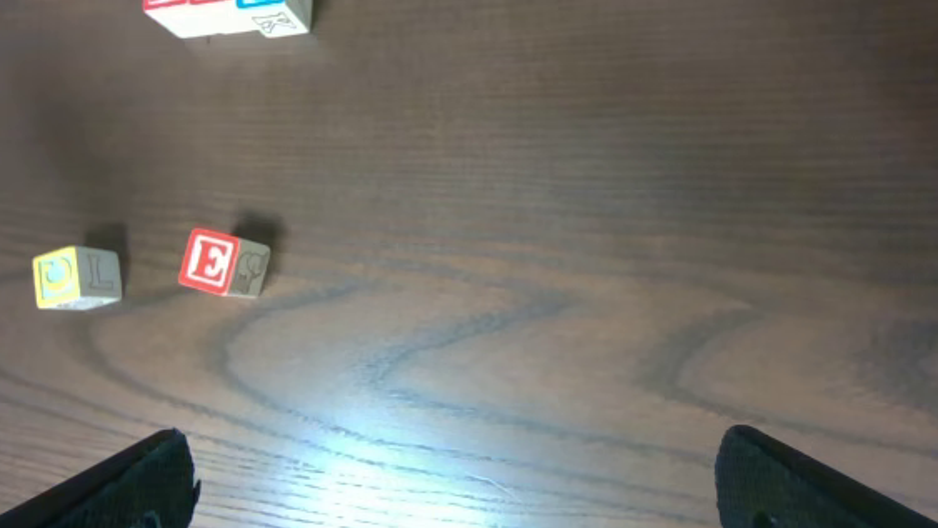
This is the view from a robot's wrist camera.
Question: How far are you from the block @ <205, 7>? Measure from the fingertips. (Unit: mm)
Answer: 296 millimeters

Question: how far the cube @ <75, 270> from gripper fingers
(Unit: mm)
Answer: 286 millimeters

